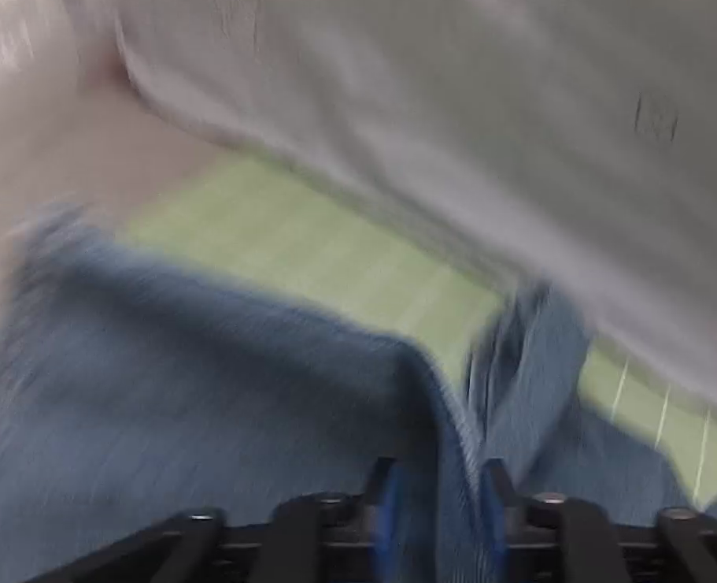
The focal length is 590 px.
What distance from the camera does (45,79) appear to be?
43.5 centimetres

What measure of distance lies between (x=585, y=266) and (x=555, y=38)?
0.167 m

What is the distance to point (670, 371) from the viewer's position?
37.6cm

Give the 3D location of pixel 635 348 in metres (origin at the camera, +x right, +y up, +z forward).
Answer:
(0.197, -0.040, 0.387)

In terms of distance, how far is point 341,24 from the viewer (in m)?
0.421

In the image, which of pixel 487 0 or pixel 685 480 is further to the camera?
pixel 487 0

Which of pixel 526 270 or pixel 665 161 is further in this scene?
pixel 526 270

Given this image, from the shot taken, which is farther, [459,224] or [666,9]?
[459,224]

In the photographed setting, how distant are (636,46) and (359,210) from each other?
232mm

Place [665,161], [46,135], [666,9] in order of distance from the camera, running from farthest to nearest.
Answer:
1. [46,135]
2. [665,161]
3. [666,9]

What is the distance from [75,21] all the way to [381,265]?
0.373m

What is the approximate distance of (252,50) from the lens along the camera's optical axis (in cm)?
48.5

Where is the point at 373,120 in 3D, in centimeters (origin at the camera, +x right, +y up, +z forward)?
(0.9, 13.3, 44.5)

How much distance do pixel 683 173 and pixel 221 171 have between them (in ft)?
1.116

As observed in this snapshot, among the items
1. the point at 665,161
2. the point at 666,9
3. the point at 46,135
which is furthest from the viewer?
the point at 46,135

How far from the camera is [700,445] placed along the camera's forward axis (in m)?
0.328

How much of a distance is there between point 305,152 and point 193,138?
101mm

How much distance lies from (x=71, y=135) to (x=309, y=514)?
45.4cm

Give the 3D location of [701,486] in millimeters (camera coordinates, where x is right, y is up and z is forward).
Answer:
(210, -120, 305)

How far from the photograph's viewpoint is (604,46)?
0.335 metres

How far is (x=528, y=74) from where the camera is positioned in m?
0.376

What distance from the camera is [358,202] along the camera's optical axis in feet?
1.476

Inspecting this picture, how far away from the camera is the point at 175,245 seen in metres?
0.382
